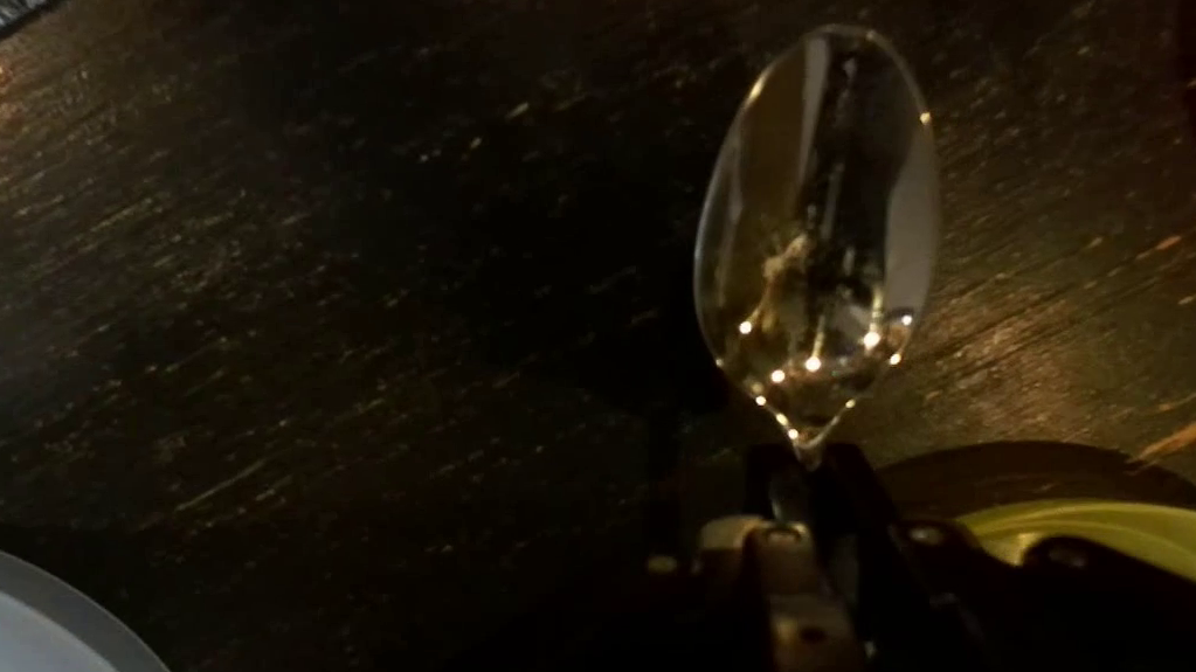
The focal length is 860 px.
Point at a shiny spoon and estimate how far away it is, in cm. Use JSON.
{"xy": [820, 222], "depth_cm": 14.8}
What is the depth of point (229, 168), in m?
0.185
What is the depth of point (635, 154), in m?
0.189
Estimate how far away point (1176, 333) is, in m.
0.208
